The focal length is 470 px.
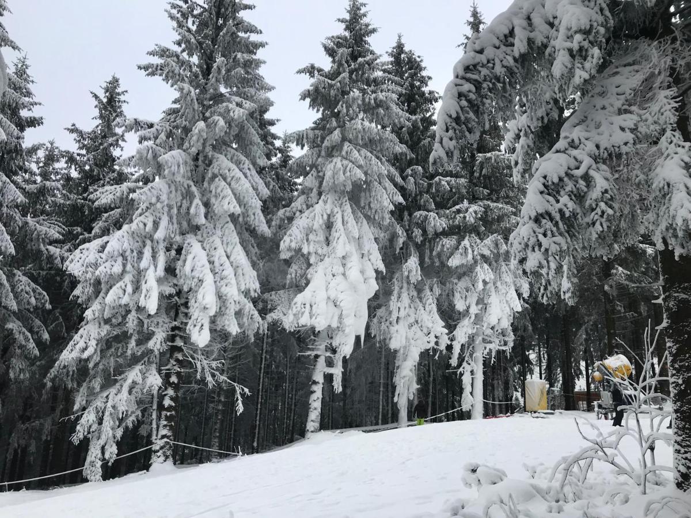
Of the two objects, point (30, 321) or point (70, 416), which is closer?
point (70, 416)

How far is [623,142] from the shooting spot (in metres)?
4.70

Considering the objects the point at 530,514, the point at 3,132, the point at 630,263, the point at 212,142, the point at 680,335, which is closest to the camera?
the point at 530,514

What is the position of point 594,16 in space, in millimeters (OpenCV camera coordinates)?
(2430, -2369, 4555)

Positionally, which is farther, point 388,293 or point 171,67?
point 388,293

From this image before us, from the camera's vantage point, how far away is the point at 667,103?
4.59 m

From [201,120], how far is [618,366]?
13120 mm

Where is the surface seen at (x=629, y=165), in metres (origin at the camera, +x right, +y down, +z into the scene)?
(2.96, -0.97, 4.86)

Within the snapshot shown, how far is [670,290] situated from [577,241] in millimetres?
1041

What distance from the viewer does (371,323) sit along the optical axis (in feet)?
60.7

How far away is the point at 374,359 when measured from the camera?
21.8 meters

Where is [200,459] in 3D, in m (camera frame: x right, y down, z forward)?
(-7.39, 10.24, 23.81)

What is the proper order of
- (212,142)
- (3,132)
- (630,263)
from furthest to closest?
(630,263) > (212,142) > (3,132)

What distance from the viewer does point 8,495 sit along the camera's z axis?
426 inches

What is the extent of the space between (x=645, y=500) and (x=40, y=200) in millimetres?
17732

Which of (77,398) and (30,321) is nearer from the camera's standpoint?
(77,398)

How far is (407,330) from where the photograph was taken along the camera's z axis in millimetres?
16797

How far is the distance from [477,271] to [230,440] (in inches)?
642

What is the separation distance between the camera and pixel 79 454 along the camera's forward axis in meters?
18.2

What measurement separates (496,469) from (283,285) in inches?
556

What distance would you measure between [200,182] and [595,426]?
12.6 m

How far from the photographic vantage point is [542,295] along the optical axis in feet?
19.2

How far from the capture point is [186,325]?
13875 millimetres
